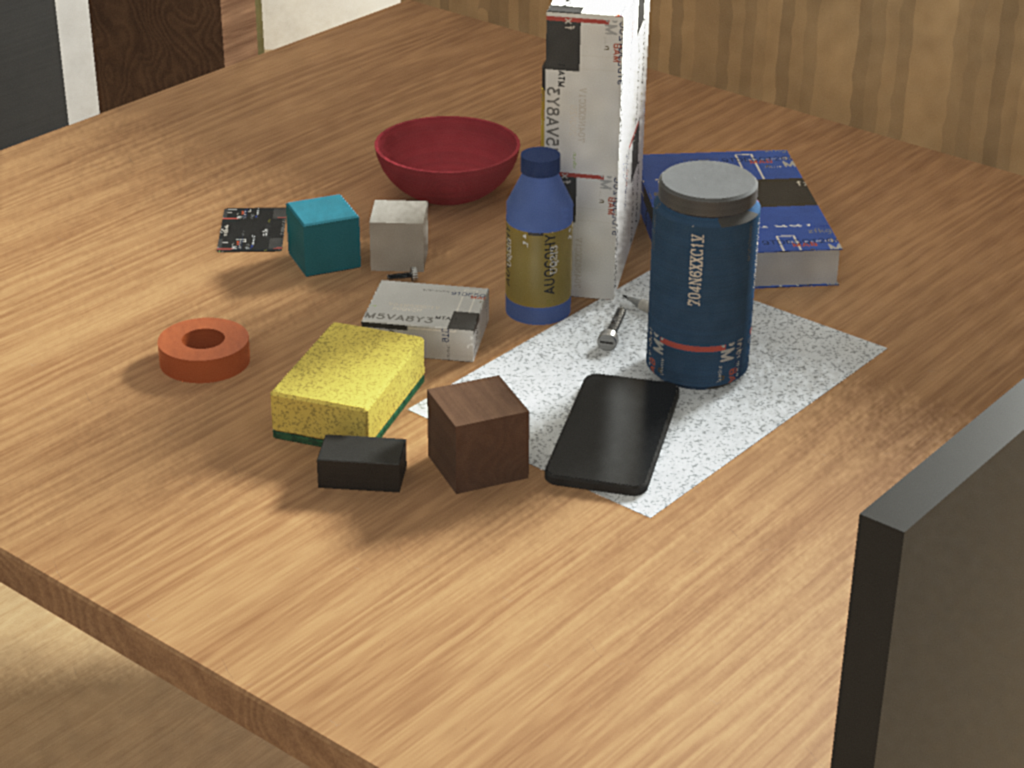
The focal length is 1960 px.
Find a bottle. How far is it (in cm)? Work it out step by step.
Location: (539, 241)
Edges: (539, 147), (539, 324)
Apparent size = 324 - 147 = 177 px
True size ~ 13.8 cm
Depth = focal length * true size / apparent size = 1960 * 13.8 / 177 = 152.8 cm
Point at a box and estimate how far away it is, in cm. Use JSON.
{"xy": [598, 129], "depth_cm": 148.2}
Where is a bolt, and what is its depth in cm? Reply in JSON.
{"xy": [610, 334], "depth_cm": 147.2}
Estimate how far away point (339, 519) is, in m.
1.28
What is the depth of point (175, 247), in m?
1.63
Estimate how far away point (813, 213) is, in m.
1.62
